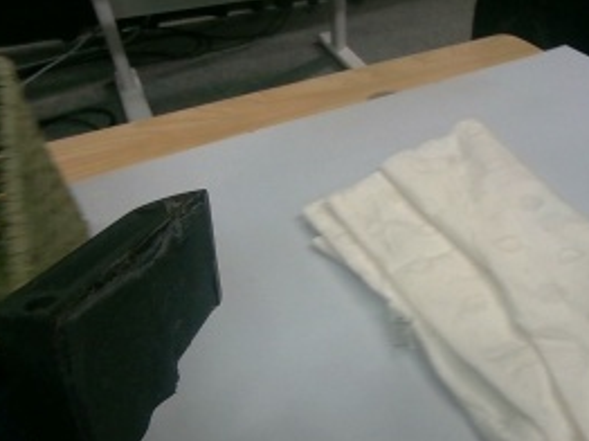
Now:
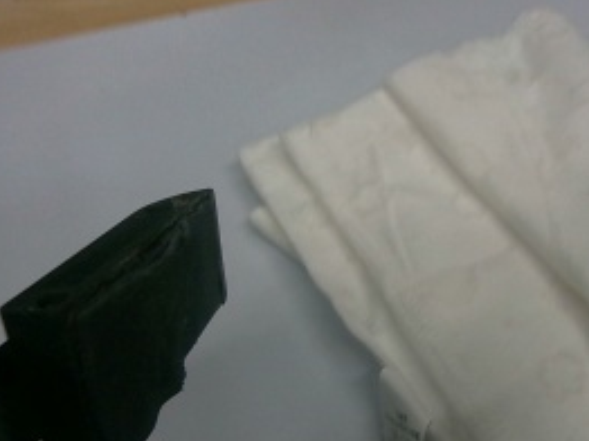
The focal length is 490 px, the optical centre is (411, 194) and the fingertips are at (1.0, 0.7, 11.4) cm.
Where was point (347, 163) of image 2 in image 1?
[363, 211]
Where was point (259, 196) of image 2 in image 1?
[316, 231]
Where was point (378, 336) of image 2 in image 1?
[386, 291]
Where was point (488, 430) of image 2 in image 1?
[441, 324]
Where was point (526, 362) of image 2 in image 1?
[458, 297]
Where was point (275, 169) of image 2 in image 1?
[323, 217]
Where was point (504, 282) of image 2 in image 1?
[448, 264]
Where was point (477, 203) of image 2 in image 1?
[433, 228]
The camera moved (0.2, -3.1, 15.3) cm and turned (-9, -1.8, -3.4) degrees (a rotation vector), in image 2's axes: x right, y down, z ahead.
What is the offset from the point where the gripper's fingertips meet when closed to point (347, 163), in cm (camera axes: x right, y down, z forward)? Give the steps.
Match in image 1: (363, 211)
Lens distortion: small
With the camera's turn undone = (363, 211) rotated by (9, 1.8, 3.4) degrees = (380, 131)
Shift in x = 380 − 347 = 33 px
Pixels from centre = 380 − 411 = -31 px
Depth = (focal length × move right − pixels from centre × move ahead) / shift = (490 × 0.2 − (-31) × 15.3) / 33 = (98 − (-474.3)) / 33 = 572.3 / 33 = 17.3 cm
Right of the camera = (x − centre x) × depth / focal length = (347 − 411) × 17.3 / 490 = -2.3 cm
Down from the camera = (y − centre y) × depth / focal length = (163 − 194) × 17.3 / 490 = -1.1 cm
From the fingertips = (right, down, depth) − fingertips = (-2.3, -1.1, 17.3) − (1.0, 0.7, 11.4) = (-3.3, -1.8, 5.9) cm
Between the fingers? no
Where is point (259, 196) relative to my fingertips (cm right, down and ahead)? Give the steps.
Match in image 1: (316, 231)
Lens distortion: small
With the camera's turn undone = (316, 231) rotated by (9, 1.8, 3.4) degrees = (332, 149)
Shift in x = 332 − 259 = 73 px
Pixels from centre = 332 − 411 = -79 px
Depth = (focal length × move right − pixels from centre × move ahead) / shift = (490 × 0.2 − (-79) × 15.3) / 73 = (98 − (-1208.7)) / 73 = 1306.7 / 73 = 17.9 cm
Right of the camera = (x − centre x) × depth / focal length = (259 − 411) × 17.9 / 490 = -5.6 cm
Down from the camera = (y − centre y) × depth / focal length = (196 − 194) × 17.9 / 490 = 0.1 cm
From the fingertips = (right, down, depth) − fingertips = (-5.6, 0.1, 17.9) − (1.0, 0.7, 11.4) = (-6.6, -0.6, 6.5) cm
Between the fingers? no
